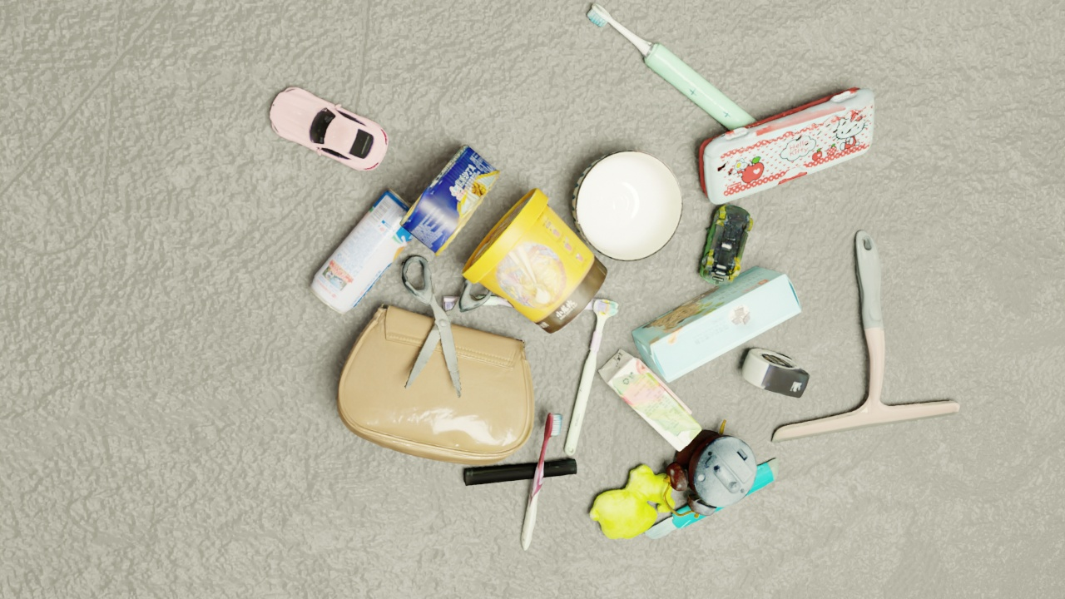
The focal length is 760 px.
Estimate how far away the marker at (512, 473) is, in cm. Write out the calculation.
Edges: (462, 477), (577, 465)
Physical size parallel to the image plane ≈ 13.3 cm
Size in the image = √((577 - 462)² + (477 - 465)²) = 116 px
Distance from the camera = focal length · physical size / size in the image = 760 · 13.3 / 116 = 87.1 cm
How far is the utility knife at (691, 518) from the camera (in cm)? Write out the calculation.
Edges: (648, 537), (779, 465)
Physical size parallel to the image plane ≈ 18.1 cm
Size in the image = √((779 - 648)² + (537 - 465)²) = 149 px
Distance from the camera = focal length · physical size / size in the image = 760 · 18.1 / 149 = 92.3 cm
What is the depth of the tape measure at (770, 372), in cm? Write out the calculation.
Edges: (742, 362), (808, 382)
Physical size parallel to the image plane ≈ 8.0 cm
Size in the image = √((808 - 742)² + (382 - 362)²) = 69 px
Distance from the camera = focal length · physical size / size in the image = 760 · 8.0 / 69 = 88.1 cm
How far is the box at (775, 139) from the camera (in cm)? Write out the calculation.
Edges: (699, 177), (874, 115)
Physical size parallel to the image plane ≈ 20.3 cm
Size in the image = √((874 - 699)² + (177 - 115)²) = 186 px
Distance from the camera = focal length · physical size / size in the image = 760 · 20.3 / 186 = 82.9 cm
